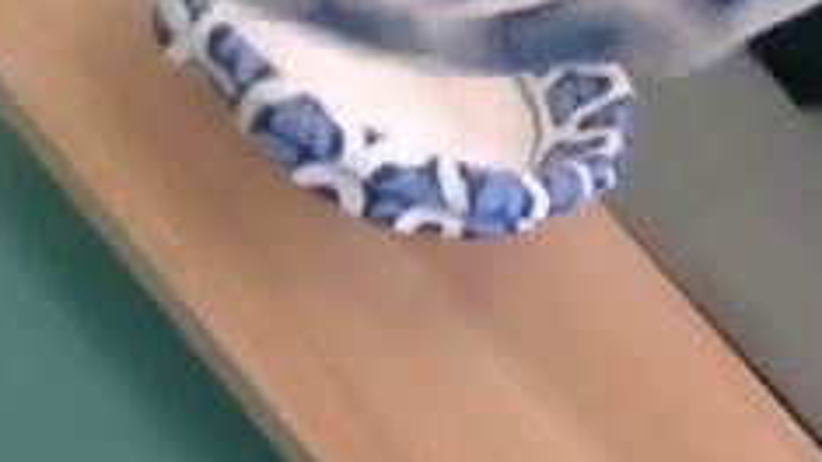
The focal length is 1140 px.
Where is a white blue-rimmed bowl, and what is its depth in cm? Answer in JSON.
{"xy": [383, 127], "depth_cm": 33.3}
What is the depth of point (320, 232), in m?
0.377
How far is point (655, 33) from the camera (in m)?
0.182
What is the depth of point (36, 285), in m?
0.372
